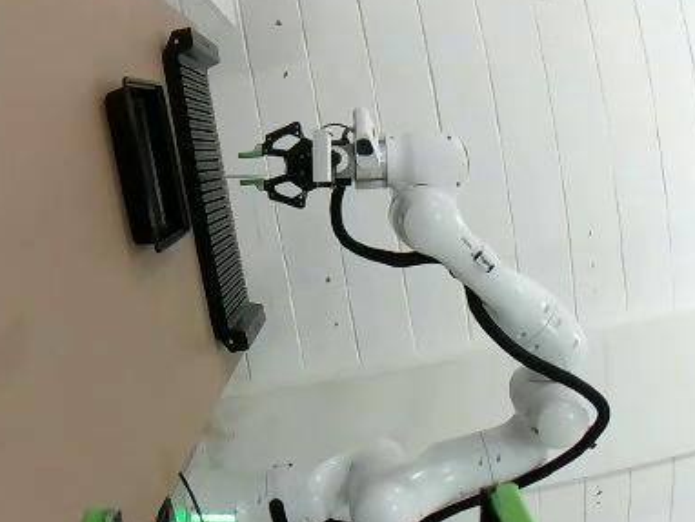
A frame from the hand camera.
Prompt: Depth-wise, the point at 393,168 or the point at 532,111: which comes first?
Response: the point at 393,168

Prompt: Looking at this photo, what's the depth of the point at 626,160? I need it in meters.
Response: 2.09 m

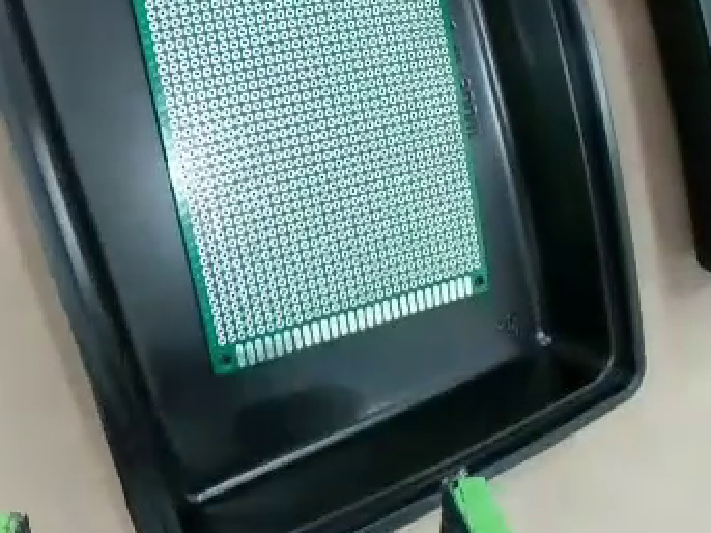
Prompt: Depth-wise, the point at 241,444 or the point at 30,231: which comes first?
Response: the point at 30,231

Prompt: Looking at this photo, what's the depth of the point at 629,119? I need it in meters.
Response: 0.22 m

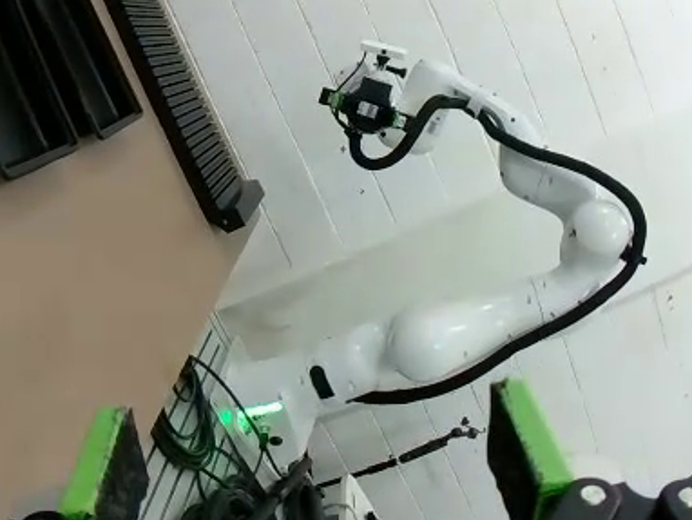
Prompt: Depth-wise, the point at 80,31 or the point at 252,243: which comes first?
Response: the point at 80,31

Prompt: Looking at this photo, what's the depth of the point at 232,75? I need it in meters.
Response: 2.03 m

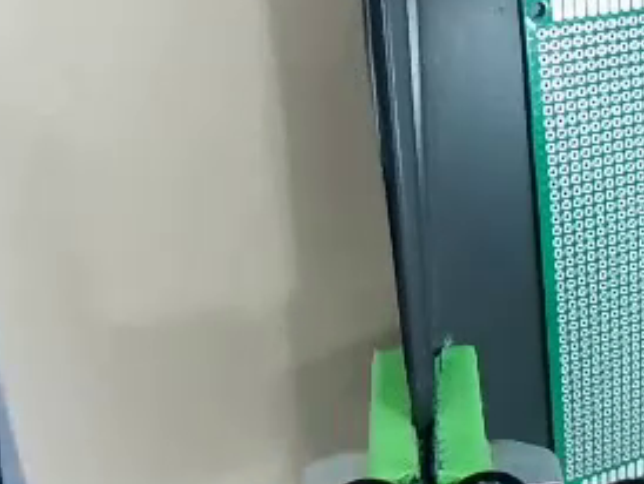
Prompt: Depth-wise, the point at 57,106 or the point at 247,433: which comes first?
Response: the point at 57,106

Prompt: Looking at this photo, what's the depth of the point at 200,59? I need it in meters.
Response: 0.14 m

